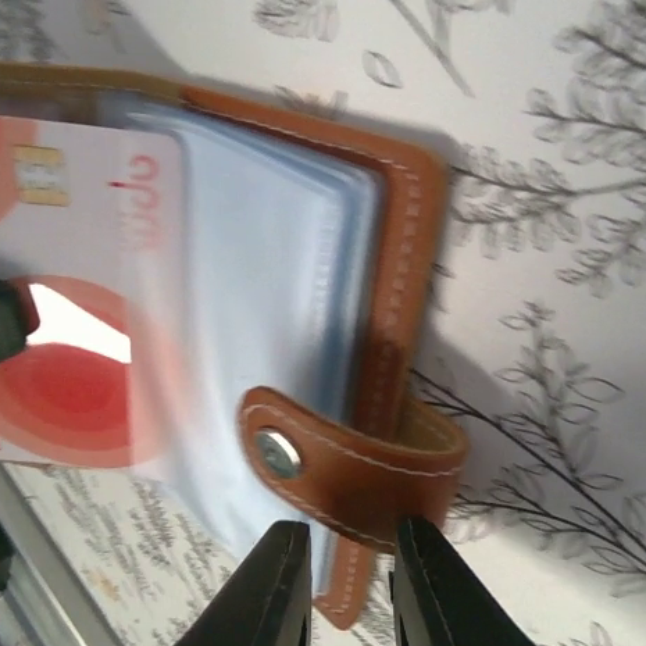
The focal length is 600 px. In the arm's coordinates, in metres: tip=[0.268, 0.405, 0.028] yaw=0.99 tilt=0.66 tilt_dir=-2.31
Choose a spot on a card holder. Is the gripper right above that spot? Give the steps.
Card holder: at (384, 454)
Spot straight below the gripper: (366, 545)
Offset right in the picture ≈ 0.004 m
Offset up in the picture ≈ 0.018 m
Picture right, in the arm's axes = (cos(yaw), sin(yaw)) = (cos(0.99), sin(0.99)) = (0.549, 0.836)
Picture up, in the arm's axes = (-sin(yaw), cos(yaw)) = (-0.836, 0.549)
Move = offset right × picture right + offset up × picture up = 0.004 × (0.549, 0.836) + 0.018 × (-0.836, 0.549) = (-0.013, 0.013) m
Goal = tip + move = (0.268, 0.405) + (-0.013, 0.013) = (0.255, 0.418) m
Distance to move = √((-0.013)² + 0.013²) = 0.018 m
Lined up (within 0.02 m)? 0.018 < 0.02, so yes
